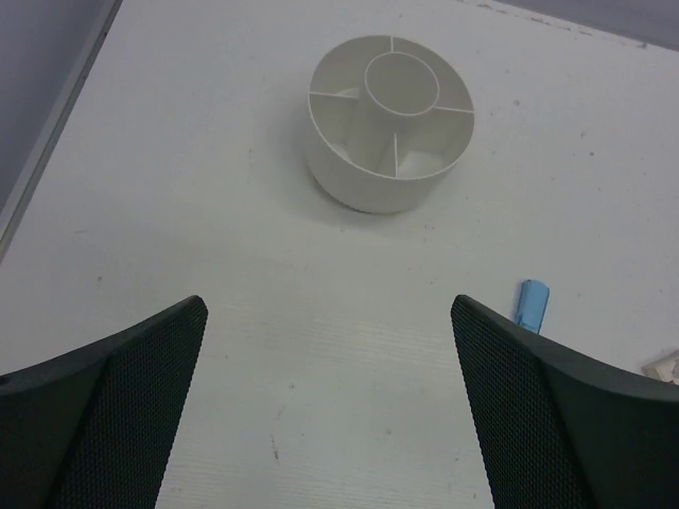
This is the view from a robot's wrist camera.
Between the spot at (121, 169) and the spot at (568, 382), the more distant from the lens is the spot at (121, 169).
The actual distance between the spot at (211, 264) and the spot at (369, 122) is close to 0.189 meters.
Of the spot at (595, 140) and the spot at (369, 122), the camera is closer to the spot at (369, 122).
The depth of the spot at (211, 264) is 0.378 meters.
